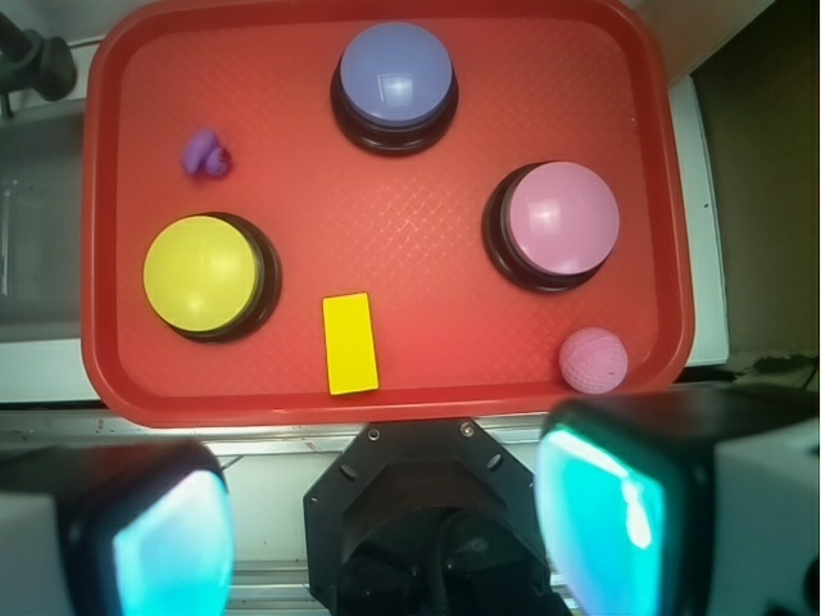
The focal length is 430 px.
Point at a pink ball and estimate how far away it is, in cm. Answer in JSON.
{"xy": [592, 361], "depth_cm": 24.8}
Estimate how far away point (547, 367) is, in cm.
28.0
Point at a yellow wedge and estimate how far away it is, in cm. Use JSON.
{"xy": [349, 342], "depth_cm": 26.2}
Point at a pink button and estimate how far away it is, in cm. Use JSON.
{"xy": [558, 221], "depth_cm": 24.9}
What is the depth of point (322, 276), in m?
0.278
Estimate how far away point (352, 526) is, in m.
0.224
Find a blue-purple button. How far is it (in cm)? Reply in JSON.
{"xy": [394, 77], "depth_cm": 25.0}
